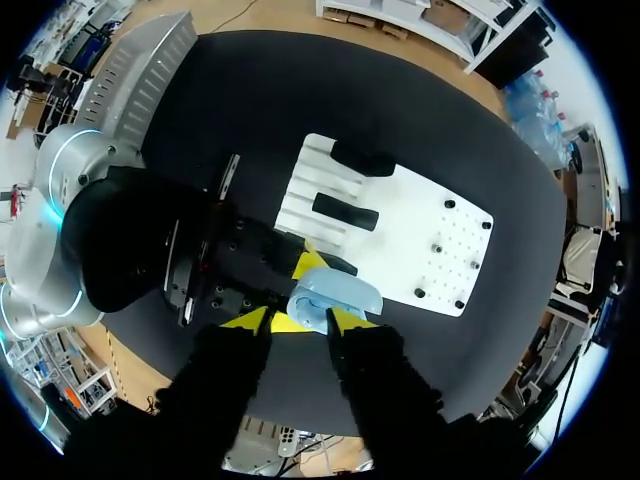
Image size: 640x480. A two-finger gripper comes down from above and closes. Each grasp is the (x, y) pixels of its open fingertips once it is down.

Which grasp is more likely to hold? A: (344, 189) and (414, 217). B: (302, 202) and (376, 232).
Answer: B

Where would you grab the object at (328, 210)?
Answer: [[336, 230], [348, 193]]

